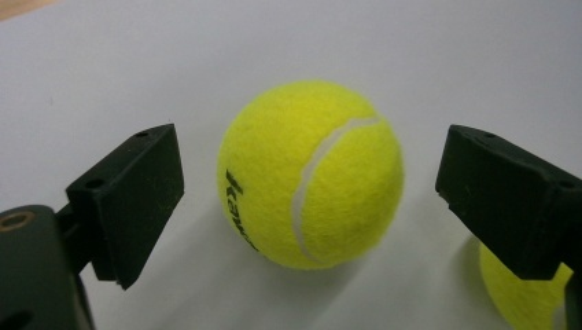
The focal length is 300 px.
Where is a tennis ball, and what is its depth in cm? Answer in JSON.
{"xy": [309, 173], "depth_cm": 7.8}
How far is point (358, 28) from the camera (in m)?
0.190
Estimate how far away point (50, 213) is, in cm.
6.1
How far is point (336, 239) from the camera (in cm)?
8.5
